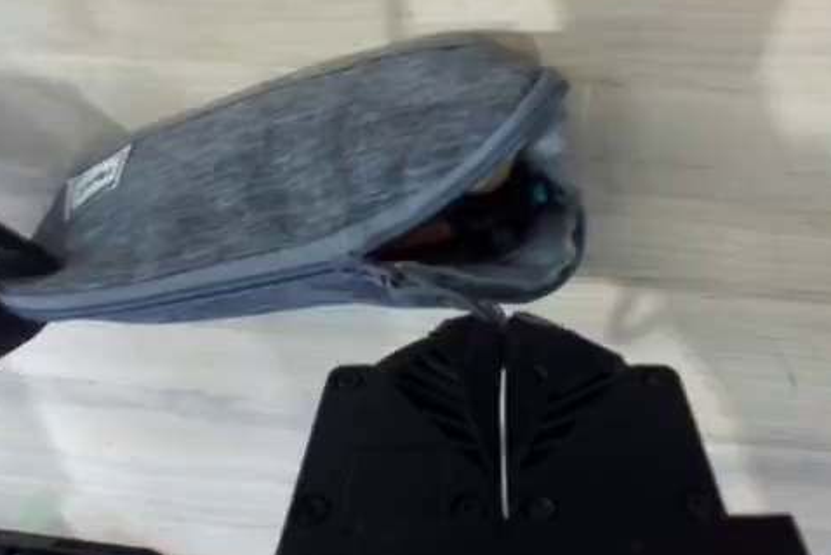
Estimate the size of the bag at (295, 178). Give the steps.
Physical span ≈ 20.3 cm
Opposite edges: (64, 188), (559, 168)
Span in pixels = sqrt((559 - 64)^2 + (188 - 168)^2) = 495 px
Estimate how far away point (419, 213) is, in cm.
21.5
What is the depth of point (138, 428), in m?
0.386
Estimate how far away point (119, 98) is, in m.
0.279
